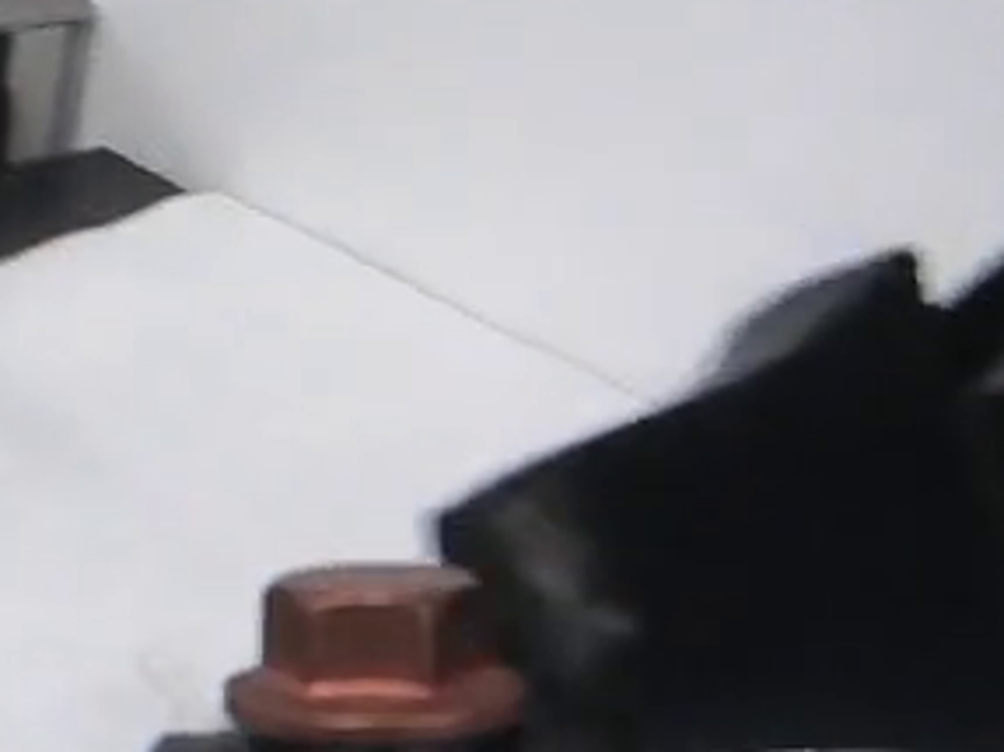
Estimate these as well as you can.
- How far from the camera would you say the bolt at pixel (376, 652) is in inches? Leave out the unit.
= 4.4
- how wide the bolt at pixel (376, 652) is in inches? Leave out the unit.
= 0.6
